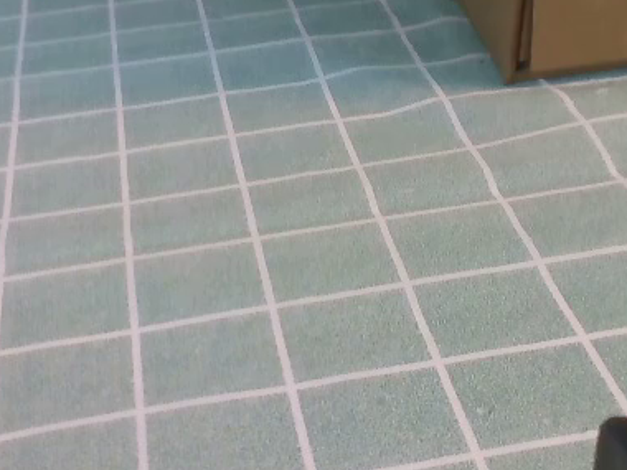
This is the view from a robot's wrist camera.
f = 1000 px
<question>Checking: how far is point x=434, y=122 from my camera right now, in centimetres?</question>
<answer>42.5 cm.</answer>
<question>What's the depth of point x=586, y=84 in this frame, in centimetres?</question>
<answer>44.2 cm.</answer>
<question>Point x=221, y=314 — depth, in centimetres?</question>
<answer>33.5 cm.</answer>
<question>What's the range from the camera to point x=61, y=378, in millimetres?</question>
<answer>314 mm.</answer>
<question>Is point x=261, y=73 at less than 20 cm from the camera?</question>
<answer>No.</answer>
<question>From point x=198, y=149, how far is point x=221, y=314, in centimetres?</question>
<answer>10.6 cm.</answer>
